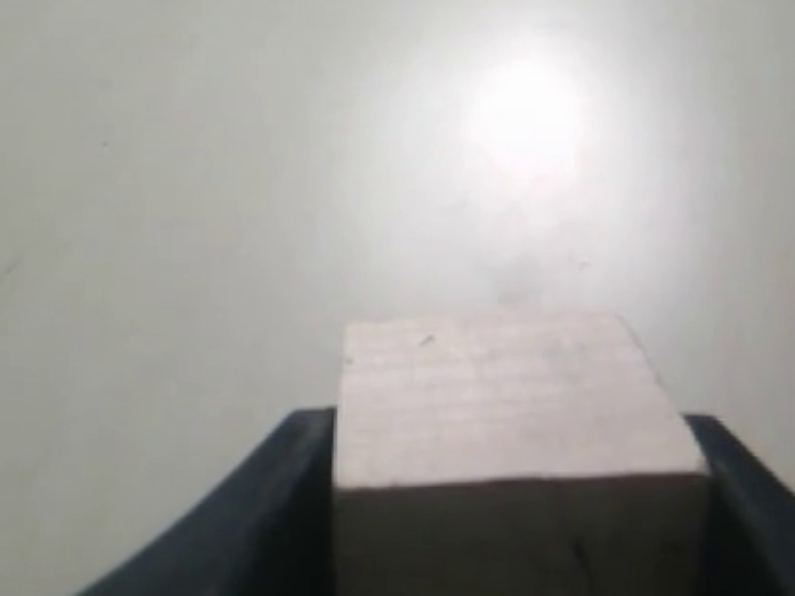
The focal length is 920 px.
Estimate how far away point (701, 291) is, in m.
0.47
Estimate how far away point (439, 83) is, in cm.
62.0
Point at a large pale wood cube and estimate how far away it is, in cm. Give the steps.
Location: (520, 474)
Edge pixels: (336, 521), (701, 521)
Apparent size = 701 − 336 = 365 px
True size ≈ 3.9 cm
Depth = focal length × true size ÷ apparent size = 920 × 3.9 ÷ 365 = 9.8 cm
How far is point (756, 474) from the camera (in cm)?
10.0
